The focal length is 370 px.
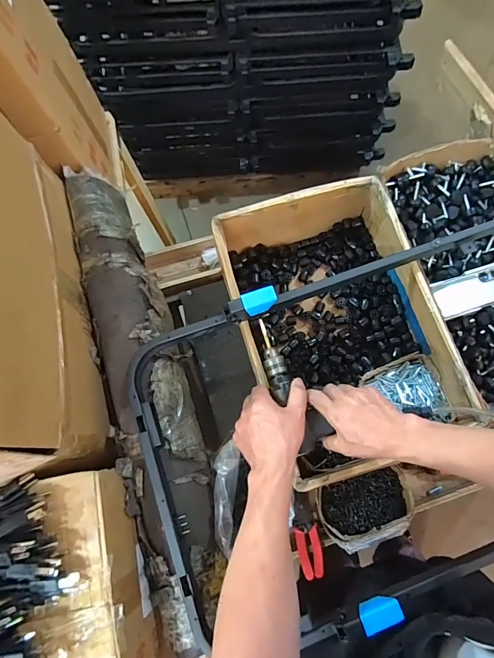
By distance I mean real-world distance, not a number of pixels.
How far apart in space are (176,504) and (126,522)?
0.07m

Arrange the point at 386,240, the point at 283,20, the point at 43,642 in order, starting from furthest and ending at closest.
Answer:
the point at 283,20
the point at 386,240
the point at 43,642

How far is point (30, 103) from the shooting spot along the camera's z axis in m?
0.70

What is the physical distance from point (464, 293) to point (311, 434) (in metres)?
0.48

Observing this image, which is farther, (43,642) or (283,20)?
(283,20)

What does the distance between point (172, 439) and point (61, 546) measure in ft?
0.64

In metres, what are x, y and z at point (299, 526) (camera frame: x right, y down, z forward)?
(0.111, 0.404, 0.719)

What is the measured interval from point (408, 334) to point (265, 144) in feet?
3.40

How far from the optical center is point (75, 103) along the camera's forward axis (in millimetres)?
870

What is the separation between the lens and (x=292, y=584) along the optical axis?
0.41 metres

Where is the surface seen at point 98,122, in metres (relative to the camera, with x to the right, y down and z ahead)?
(-0.338, -0.481, 0.990)

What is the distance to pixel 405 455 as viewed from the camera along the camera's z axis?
0.46 m

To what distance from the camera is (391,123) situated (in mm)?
1424

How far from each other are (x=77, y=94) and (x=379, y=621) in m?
1.10

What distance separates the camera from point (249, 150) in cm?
151.1

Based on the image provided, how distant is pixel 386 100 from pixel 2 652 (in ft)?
5.36

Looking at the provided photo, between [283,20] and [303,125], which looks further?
[303,125]

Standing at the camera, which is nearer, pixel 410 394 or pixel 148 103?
pixel 410 394

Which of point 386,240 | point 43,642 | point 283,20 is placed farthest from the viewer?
point 283,20

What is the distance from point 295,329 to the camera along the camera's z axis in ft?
2.71

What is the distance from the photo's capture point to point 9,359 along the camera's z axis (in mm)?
473

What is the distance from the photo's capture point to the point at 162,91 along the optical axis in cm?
132.8

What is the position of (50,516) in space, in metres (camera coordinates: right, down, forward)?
(-0.257, 0.258, 0.528)
